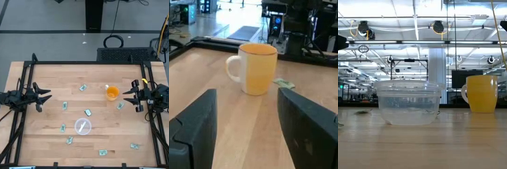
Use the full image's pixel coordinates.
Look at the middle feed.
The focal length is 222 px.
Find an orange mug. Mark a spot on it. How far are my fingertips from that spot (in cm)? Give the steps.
Where the fingertips would meet: at (246, 95), depth ~ 11.0 cm
Orange mug: at (256, 68), depth ~ 47.0 cm
Ahead = object depth - fingertip depth = 47.0 - 11.0 = 36.0 cm
Right of the fingertips ~ 5.4 cm
Down from the fingertips ~ 0.7 cm
Total distance = sqrt(ahead**2 + right**2 + down**2) = sqrt(36.0**2 + 5.4**2 + 0.7**2) = 36.4 cm
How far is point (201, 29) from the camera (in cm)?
454.6
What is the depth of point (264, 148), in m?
0.34
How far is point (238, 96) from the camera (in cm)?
49.3
